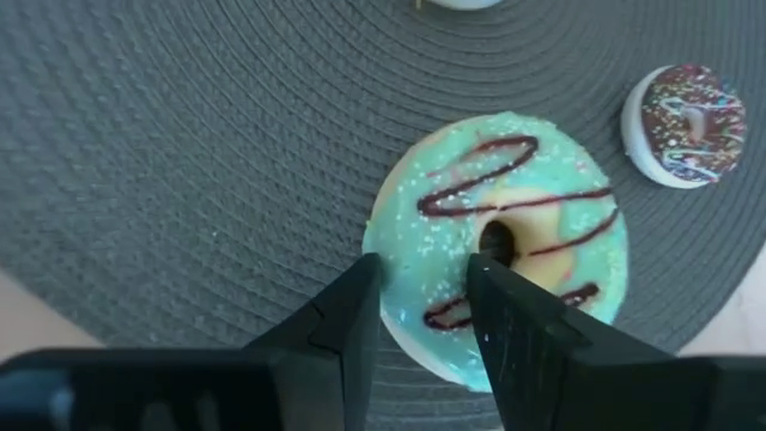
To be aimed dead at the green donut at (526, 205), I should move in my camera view up.
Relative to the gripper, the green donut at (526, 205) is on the right.
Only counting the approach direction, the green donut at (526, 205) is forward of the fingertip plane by 8 millimetres.
